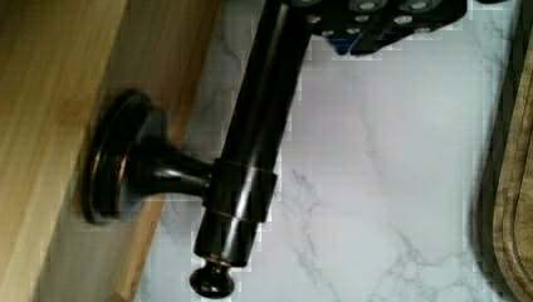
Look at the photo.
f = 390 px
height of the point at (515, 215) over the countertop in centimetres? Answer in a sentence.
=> Measured up from the countertop, the point at (515, 215) is at 1.5 centimeters.
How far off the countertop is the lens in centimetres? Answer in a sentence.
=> The lens's height over the countertop is 24.0 centimeters.
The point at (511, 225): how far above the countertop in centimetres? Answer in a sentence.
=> Relative to the countertop, the height of the point at (511, 225) is 1.5 centimeters.
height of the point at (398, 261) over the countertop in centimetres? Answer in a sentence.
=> Measured up from the countertop, the point at (398, 261) is at 0.0 centimeters.
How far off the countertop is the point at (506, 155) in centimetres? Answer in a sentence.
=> Measured up from the countertop, the point at (506, 155) is at 1.5 centimeters.
